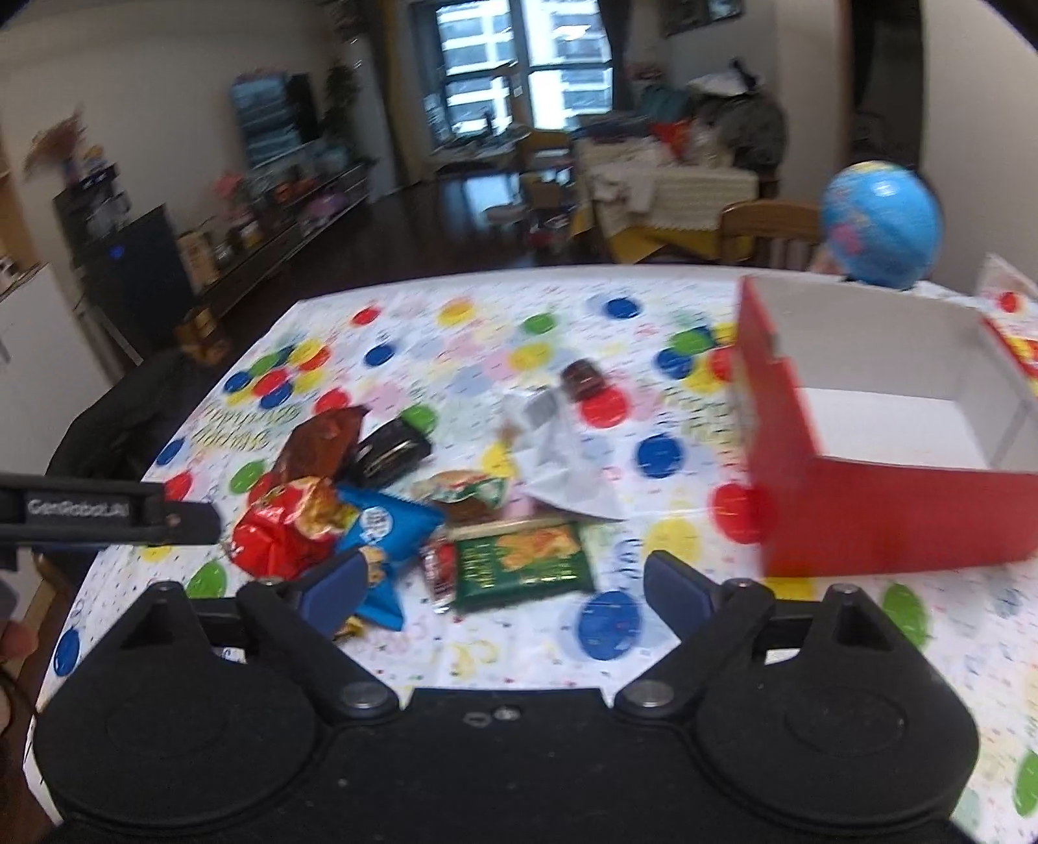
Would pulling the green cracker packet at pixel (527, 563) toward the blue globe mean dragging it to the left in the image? no
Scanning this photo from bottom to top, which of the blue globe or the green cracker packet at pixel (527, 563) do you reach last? the blue globe
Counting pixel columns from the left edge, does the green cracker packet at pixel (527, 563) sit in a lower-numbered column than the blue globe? yes
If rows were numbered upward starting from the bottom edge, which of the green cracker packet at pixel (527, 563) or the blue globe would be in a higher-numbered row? the blue globe
